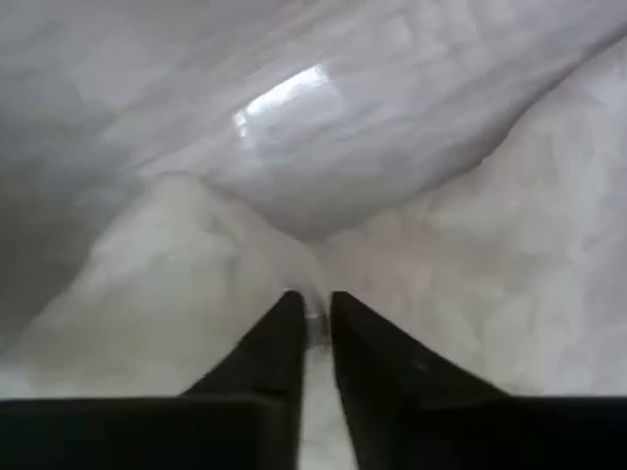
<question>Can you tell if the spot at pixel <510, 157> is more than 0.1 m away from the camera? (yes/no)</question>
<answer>Yes.</answer>
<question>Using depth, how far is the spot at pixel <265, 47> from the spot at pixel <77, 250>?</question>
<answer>0.100 m.</answer>
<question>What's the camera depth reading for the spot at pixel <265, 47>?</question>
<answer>0.143 m.</answer>
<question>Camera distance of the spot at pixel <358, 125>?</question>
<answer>0.149 m.</answer>
